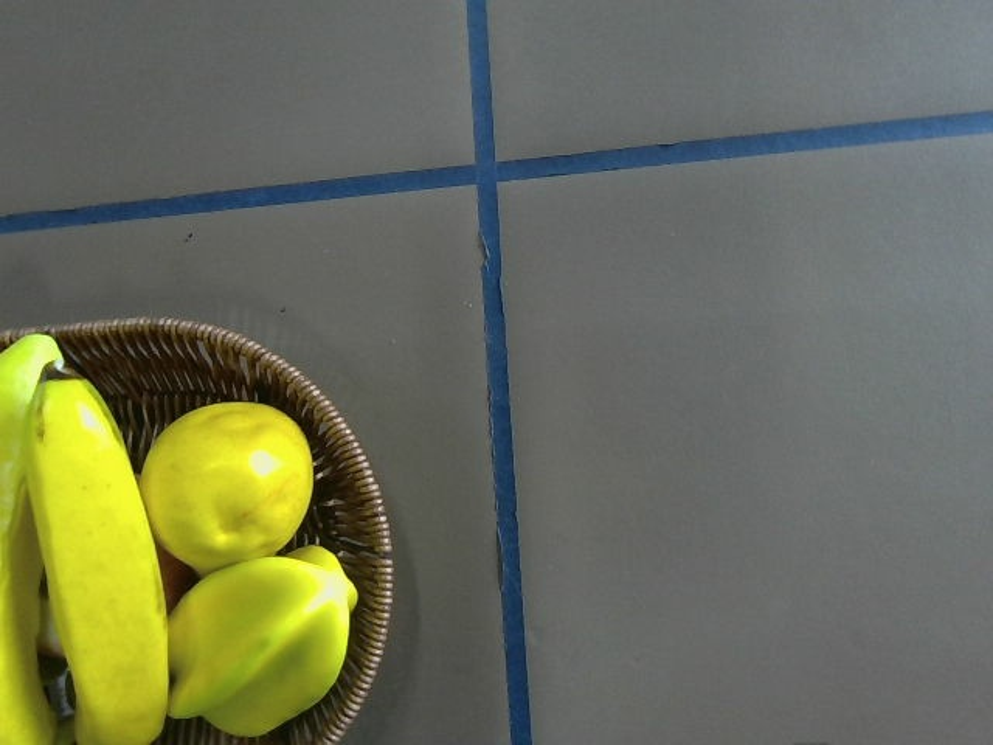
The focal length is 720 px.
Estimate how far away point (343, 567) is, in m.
0.34
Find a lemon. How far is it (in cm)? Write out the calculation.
Pixel: (225, 483)
Opposite edges: (206, 407), (252, 557)
Size in pixels = sqrt((252 - 206)**2 + (557 - 407)**2) = 157 px
Physical size ~ 6.8 cm
Depth = focal length * physical size / size in pixels = 720 * 6.8 / 157 = 31.2 cm
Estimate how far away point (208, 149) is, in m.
0.38
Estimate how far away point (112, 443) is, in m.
0.27
